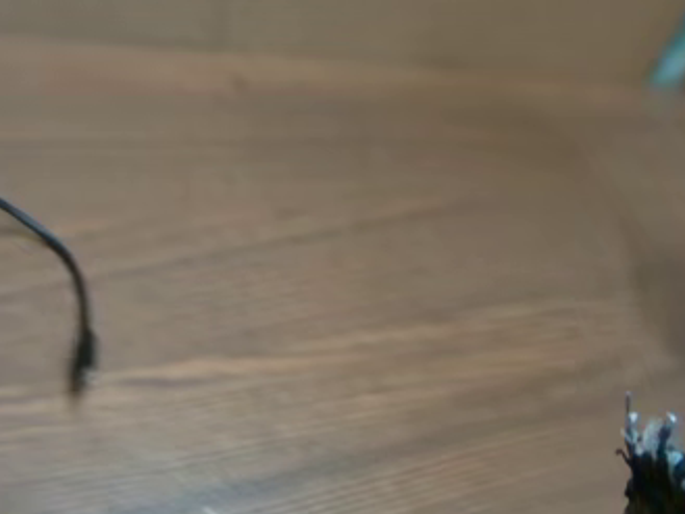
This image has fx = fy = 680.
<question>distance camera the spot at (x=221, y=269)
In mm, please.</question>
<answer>It's about 418 millimeters away.</answer>
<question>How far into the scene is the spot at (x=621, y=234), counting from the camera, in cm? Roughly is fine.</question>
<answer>Its depth is about 62 centimeters.</answer>
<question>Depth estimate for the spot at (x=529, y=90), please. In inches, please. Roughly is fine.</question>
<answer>About 33 inches from the camera.</answer>
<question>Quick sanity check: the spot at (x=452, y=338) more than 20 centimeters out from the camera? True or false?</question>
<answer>true</answer>
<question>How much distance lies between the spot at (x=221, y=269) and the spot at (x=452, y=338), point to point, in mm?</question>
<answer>Just about 154 millimeters.</answer>
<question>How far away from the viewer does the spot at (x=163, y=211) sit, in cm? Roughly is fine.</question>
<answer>It's roughly 44 centimeters from the lens.</answer>
